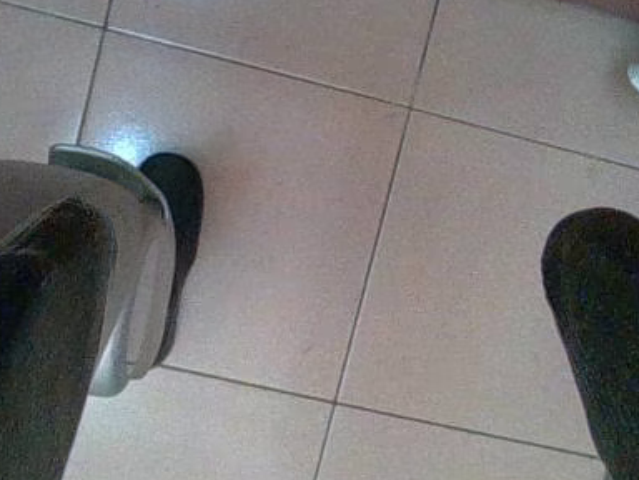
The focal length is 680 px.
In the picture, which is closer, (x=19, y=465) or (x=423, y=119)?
(x=19, y=465)

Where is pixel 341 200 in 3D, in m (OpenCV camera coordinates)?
(0.020, -0.038, 0.642)

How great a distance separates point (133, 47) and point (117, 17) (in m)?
0.030

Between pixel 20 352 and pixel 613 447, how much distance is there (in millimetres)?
72

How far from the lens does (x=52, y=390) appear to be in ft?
0.251

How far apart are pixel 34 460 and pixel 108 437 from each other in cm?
62.8

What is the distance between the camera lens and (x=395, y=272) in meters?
0.668

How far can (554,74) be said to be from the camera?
0.650m

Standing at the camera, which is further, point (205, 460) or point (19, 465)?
point (205, 460)

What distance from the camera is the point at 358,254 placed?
2.148 feet

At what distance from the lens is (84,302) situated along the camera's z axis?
3.40 inches

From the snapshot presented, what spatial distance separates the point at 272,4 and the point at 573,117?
0.309m

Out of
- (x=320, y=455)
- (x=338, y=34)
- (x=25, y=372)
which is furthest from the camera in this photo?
(x=320, y=455)

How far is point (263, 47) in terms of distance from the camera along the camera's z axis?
60.4 centimetres

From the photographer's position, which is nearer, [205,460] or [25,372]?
[25,372]

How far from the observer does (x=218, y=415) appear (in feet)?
2.173

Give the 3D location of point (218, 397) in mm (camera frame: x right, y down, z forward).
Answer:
(-100, 153, 659)

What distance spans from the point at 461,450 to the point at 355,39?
422mm

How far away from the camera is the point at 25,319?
6.9 cm

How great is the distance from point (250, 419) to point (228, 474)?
0.061m

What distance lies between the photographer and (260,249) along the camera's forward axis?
639mm

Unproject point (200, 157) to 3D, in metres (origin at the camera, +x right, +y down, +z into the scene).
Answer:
(-0.113, -0.078, 0.619)

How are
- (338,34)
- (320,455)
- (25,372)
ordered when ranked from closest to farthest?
(25,372), (338,34), (320,455)
